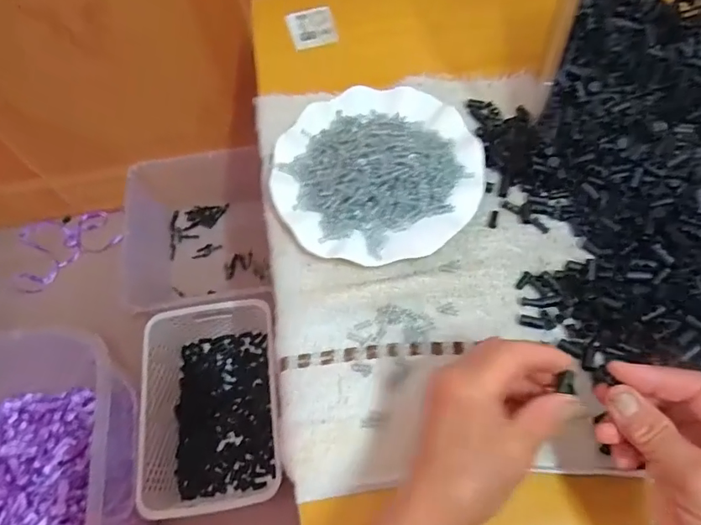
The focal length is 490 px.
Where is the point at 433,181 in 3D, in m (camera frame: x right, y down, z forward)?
(0.071, -0.069, 0.413)

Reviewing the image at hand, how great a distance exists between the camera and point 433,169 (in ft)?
1.360

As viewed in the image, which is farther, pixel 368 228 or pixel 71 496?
pixel 71 496

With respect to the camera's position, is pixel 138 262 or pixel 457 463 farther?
pixel 138 262

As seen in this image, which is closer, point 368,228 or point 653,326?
point 653,326

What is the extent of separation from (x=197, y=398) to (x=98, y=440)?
24.3 centimetres

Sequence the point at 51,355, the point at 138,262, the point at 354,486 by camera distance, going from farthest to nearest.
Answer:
the point at 138,262, the point at 51,355, the point at 354,486

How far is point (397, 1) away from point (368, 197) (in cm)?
26.3

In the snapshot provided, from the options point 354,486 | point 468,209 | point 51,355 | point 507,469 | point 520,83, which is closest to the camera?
point 507,469

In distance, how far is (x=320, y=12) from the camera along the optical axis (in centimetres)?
55.0

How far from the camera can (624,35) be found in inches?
16.65

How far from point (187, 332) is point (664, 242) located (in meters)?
0.730

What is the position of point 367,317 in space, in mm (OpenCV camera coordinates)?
(14, 45, 398)

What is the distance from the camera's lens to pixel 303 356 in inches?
15.17

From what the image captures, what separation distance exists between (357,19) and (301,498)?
48.1 centimetres

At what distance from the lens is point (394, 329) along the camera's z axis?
0.390 metres

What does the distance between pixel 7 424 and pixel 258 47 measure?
2.351 feet

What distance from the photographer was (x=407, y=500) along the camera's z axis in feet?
0.900

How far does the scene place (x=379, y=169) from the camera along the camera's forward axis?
40.7 cm

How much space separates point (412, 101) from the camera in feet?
1.526

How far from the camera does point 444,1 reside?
52.7cm

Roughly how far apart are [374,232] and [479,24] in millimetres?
278

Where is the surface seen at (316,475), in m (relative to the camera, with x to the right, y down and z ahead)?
(-0.024, 0.152, 0.350)
